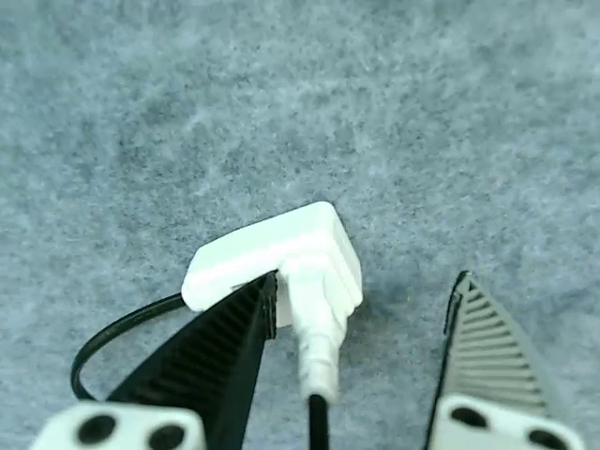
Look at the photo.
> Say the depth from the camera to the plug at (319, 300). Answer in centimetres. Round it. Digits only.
12
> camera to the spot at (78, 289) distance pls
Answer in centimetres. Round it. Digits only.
16
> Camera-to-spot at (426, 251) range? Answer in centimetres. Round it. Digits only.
14
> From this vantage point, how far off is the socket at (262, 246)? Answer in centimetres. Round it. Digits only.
13
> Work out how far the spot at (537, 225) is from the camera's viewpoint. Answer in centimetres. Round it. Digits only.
13
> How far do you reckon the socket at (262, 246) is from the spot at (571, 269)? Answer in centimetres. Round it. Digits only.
10
